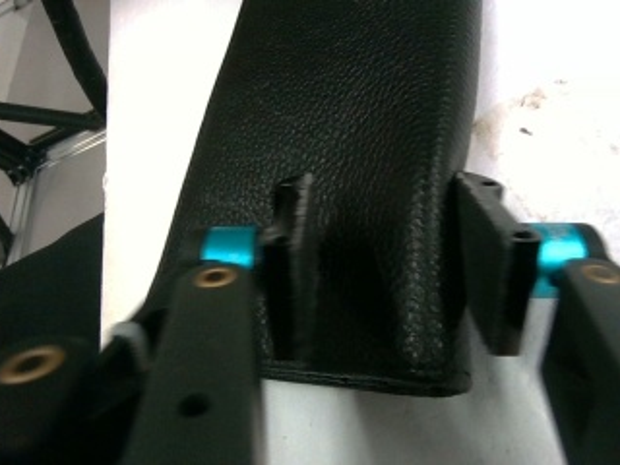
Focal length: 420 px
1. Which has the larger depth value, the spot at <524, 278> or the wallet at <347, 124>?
The wallet at <347, 124>.
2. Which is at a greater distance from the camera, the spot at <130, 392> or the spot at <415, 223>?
The spot at <415, 223>.
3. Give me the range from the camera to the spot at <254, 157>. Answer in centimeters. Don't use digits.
Twelve centimetres.
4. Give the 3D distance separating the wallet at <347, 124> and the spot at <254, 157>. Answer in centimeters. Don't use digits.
Three centimetres.
